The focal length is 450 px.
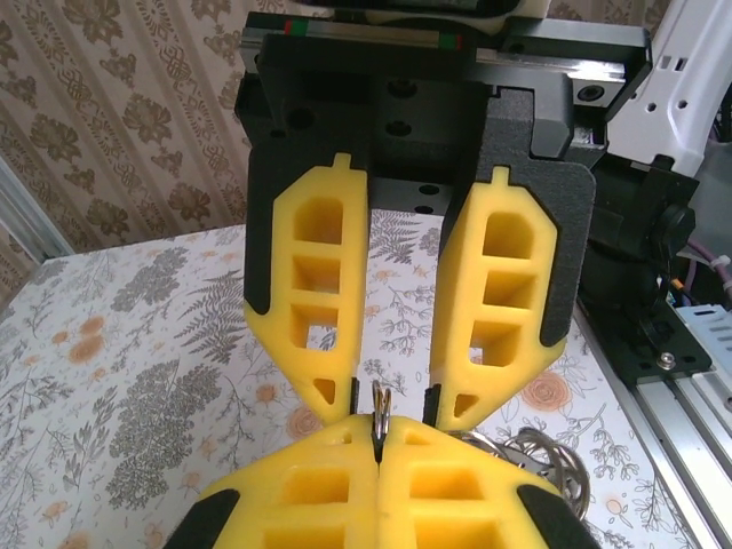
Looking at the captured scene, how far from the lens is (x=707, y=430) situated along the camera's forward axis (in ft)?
1.06

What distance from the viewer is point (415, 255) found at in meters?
0.54

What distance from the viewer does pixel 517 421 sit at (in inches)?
13.93

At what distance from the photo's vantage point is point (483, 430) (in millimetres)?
354

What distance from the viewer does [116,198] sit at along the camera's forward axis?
69.6 cm

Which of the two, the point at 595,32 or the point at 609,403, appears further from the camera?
the point at 609,403

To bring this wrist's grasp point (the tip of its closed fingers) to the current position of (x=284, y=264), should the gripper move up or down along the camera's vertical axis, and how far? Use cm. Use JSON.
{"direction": "up", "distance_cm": 3.7}

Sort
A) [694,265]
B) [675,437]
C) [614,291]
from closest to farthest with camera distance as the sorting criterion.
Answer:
1. [675,437]
2. [614,291]
3. [694,265]

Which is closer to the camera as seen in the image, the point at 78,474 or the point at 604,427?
the point at 604,427

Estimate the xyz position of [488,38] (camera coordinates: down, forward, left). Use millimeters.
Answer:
(-58, 108, -29)

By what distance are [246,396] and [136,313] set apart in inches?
8.72

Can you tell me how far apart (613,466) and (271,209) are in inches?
12.96

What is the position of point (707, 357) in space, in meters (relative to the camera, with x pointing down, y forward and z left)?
(0.067, 0.357, -0.273)

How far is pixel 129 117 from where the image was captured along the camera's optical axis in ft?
2.01

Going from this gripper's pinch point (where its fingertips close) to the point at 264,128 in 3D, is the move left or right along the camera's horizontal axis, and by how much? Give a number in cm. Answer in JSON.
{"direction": "left", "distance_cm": 3.2}

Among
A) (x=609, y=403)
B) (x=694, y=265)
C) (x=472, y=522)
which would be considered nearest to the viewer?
(x=472, y=522)

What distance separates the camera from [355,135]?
10.0 cm

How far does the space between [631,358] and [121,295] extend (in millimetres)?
587

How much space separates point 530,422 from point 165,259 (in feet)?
1.72

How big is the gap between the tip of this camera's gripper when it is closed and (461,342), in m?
0.03

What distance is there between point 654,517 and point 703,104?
0.912ft

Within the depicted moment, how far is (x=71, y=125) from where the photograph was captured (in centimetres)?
61.8

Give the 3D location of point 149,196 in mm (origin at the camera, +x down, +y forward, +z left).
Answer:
(-124, 695, 346)

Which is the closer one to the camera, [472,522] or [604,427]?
[472,522]

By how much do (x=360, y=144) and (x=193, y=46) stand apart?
1.867 feet

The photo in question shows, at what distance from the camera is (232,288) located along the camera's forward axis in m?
0.55

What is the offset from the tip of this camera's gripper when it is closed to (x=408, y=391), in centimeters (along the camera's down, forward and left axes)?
(6.9, 30.0, -3.3)
